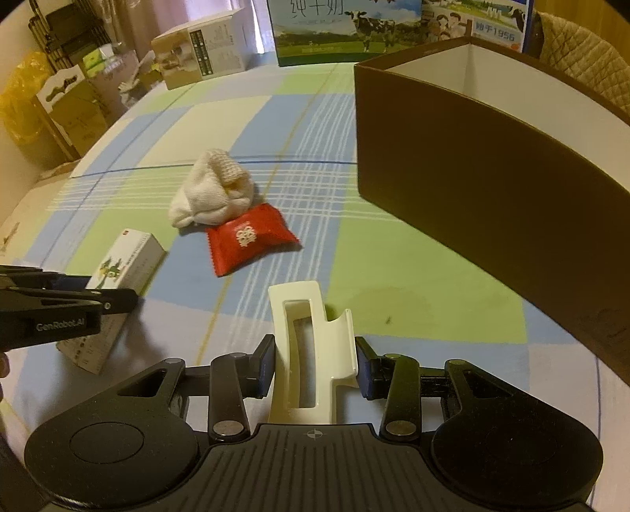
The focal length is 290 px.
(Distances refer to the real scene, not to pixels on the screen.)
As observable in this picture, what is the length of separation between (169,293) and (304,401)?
0.143 m

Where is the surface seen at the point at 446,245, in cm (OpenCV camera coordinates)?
(10.4, -2.1, 21.3)

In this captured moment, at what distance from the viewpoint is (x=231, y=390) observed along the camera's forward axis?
0.075m

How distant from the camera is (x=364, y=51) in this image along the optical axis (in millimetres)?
433

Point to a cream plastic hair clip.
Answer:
[311, 347]

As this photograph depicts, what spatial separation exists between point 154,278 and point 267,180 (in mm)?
142

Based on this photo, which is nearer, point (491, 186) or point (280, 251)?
point (491, 186)

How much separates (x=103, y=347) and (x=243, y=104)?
38.0cm

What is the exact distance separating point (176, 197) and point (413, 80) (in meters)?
0.218

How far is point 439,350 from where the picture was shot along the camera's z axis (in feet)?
0.560

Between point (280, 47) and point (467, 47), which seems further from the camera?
point (280, 47)

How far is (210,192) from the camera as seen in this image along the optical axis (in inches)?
8.13

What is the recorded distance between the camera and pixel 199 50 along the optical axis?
0.430 meters

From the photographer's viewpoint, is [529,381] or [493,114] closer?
[493,114]

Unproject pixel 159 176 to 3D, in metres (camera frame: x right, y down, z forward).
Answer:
(-0.189, -0.118, 0.313)

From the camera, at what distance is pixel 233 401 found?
2.72 inches

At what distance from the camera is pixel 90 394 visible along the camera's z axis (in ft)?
0.561

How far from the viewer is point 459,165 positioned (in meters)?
0.154
